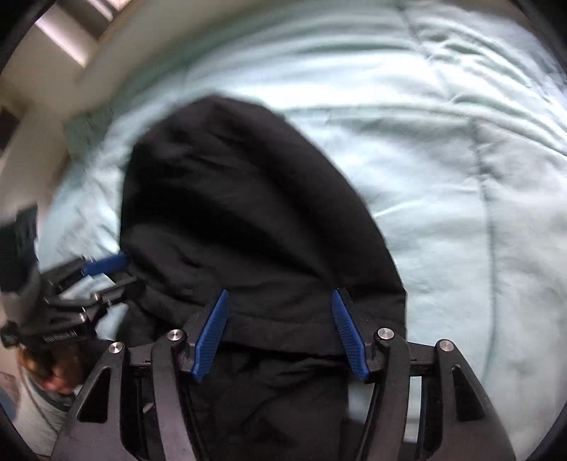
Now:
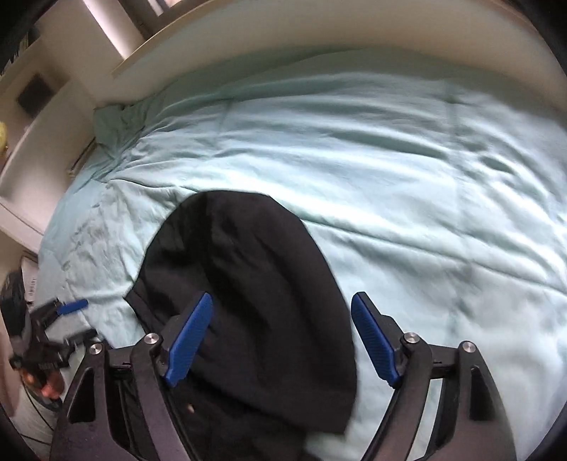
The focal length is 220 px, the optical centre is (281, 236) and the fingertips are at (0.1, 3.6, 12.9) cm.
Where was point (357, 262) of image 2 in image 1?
[344, 139]
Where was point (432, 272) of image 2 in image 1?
[435, 133]
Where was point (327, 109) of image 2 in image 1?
[282, 37]
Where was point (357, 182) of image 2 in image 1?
[326, 78]
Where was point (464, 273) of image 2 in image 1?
[471, 130]
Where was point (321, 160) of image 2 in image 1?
[285, 72]
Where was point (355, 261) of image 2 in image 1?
[341, 138]
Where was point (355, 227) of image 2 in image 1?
[334, 106]
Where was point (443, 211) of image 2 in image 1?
[425, 83]
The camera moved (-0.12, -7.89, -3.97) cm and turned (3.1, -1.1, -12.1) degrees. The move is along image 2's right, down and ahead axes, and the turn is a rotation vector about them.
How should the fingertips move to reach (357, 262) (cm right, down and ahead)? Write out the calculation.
Same point in image 1: (344, 139)
Lens distortion: too large to triangulate
Estimated depth ≈ 19.5 cm
Right of the camera ≈ 7.0 cm
Down from the camera ≈ 2.4 cm
Offset = (right, down, depth) - fingertips = (7.0, 2.4, 19.5) - (0.1, 3.6, 12.9) = (6.9, -1.2, 6.6) cm
Between the fingers? no
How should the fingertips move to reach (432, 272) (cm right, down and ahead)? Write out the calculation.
Same point in image 1: (435, 133)
Lens distortion: too large to triangulate
Estimated depth ≈ 16.6 cm
Right of the camera ≈ 13.9 cm
Down from the camera ≈ 3.3 cm
Offset = (right, down, depth) - fingertips = (13.9, 3.3, 16.6) - (0.1, 3.6, 12.9) = (13.8, -0.3, 3.7) cm
Between the fingers? no
